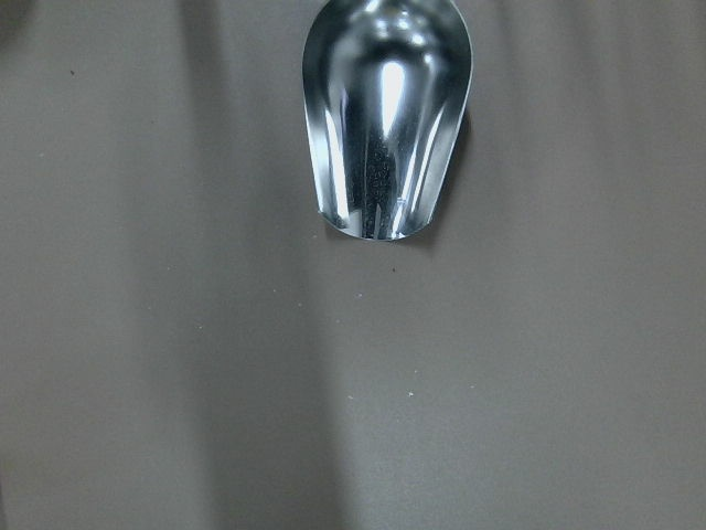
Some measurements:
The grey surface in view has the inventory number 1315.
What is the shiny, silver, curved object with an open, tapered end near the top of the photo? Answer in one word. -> Scoop
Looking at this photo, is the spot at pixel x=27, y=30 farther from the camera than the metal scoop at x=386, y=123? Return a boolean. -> True
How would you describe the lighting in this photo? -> The lighting is rather dim, with bright reflections on the shiny metal and soft shadows on the surface.
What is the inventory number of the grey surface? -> The grey surface's inventory number is 1315.
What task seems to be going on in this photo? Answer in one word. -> Scooping
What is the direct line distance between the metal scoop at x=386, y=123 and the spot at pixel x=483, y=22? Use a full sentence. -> The real-world distance between the metal scoop at x=386, y=123 and the spot at pixel x=483, y=22 is approximately 97 mm.
